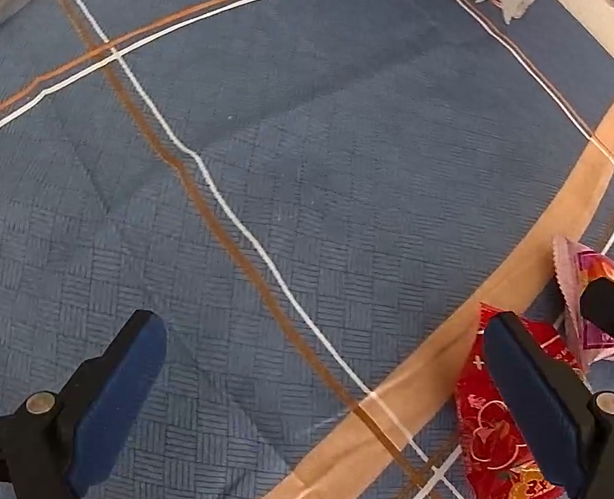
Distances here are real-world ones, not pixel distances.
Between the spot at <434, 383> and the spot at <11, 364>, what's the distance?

0.158 metres

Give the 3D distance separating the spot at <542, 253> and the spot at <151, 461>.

0.191 metres

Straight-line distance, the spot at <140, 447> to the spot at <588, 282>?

0.192 metres

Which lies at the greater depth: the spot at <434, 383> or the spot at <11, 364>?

The spot at <434, 383>

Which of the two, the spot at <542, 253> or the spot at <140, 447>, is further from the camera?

The spot at <542, 253>

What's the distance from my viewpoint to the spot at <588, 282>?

0.159 metres

